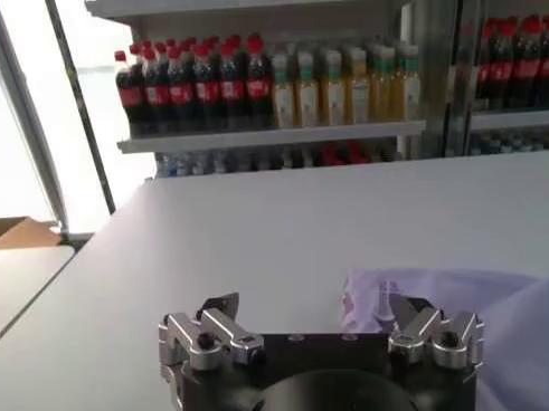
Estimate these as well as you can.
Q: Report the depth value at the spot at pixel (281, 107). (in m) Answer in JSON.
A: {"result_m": 1.055}
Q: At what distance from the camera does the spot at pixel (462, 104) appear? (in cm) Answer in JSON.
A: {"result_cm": 92.3}
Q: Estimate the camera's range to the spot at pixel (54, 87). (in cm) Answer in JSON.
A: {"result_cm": 166.7}
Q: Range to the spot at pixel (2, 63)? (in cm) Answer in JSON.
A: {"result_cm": 161.1}
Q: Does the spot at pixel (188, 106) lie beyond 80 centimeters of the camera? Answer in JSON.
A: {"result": true}
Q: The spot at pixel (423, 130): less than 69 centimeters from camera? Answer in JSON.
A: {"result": false}
